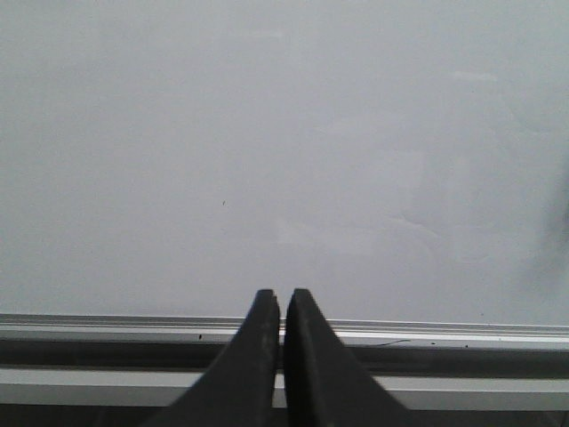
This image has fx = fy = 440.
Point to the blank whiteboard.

column 285, row 151

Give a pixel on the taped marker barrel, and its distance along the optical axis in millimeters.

I don't see any taped marker barrel in this image.

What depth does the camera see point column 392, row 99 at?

Close to 263 mm.

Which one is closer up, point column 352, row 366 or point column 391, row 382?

Point column 352, row 366 sits closer.

